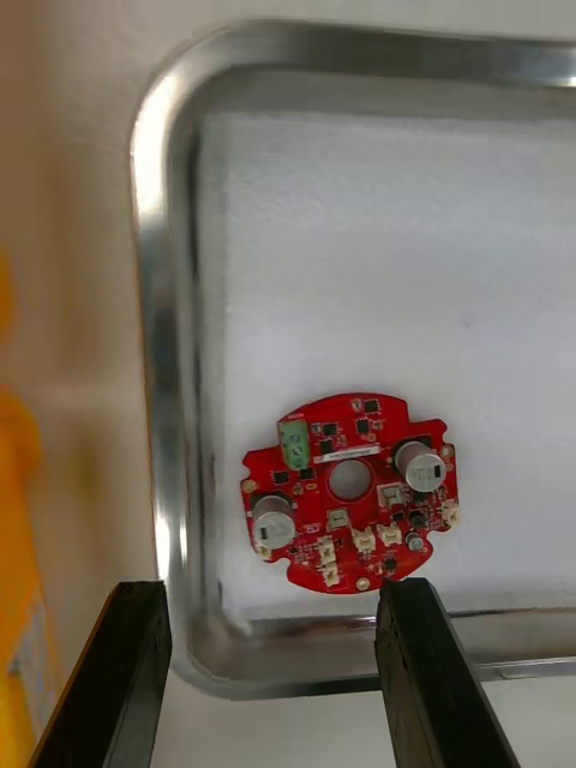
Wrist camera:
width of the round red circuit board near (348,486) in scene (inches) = 3.6
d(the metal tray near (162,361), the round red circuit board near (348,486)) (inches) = 3.8
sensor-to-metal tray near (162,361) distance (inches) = 6.1
